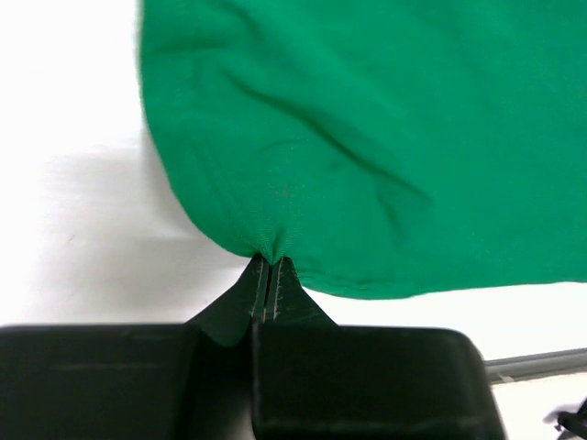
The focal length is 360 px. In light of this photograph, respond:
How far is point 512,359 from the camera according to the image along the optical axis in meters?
0.34

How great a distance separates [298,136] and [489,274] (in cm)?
18.8

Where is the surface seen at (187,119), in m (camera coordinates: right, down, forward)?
(-0.043, -0.045, 0.156)

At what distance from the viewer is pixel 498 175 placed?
8.71 inches

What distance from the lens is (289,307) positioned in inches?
3.52

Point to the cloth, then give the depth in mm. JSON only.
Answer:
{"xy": [367, 137], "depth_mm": 183}

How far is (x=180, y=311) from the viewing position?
203mm

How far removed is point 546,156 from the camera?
22.4cm

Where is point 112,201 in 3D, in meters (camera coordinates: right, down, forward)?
(-0.080, -0.010, 0.165)

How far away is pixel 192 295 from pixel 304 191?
0.279ft

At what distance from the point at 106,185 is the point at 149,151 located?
0.081 ft

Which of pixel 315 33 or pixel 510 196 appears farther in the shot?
pixel 510 196

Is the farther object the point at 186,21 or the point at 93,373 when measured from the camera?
the point at 186,21

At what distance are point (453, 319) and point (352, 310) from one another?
0.322 feet

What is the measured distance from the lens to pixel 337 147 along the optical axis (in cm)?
18.3

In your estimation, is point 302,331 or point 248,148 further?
point 248,148

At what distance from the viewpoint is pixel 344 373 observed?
3.1 cm

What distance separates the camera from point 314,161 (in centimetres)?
18.3
